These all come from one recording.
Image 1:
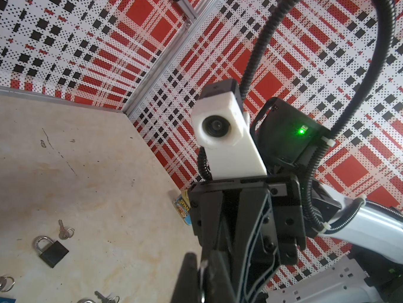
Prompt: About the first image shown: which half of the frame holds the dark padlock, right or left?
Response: left

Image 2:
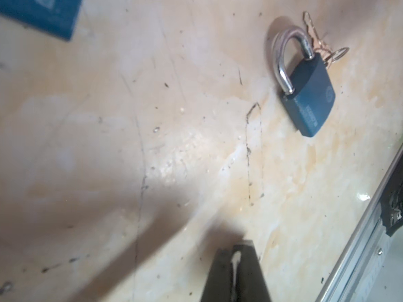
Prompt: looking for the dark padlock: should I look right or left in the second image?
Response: right

